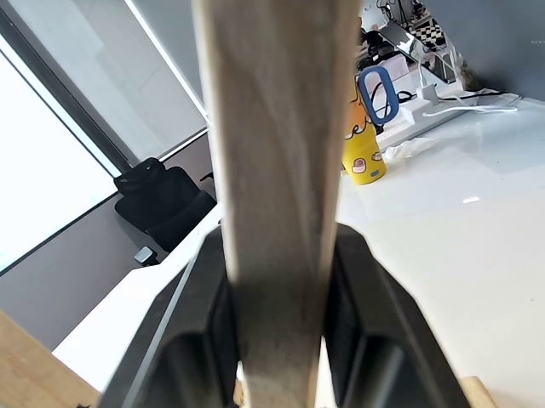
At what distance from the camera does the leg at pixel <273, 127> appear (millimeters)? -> 50
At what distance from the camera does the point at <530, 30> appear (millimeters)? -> 290
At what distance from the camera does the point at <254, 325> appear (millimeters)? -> 67
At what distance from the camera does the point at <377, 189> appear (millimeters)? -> 461
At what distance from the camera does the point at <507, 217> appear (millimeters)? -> 278
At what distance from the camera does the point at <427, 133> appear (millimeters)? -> 526
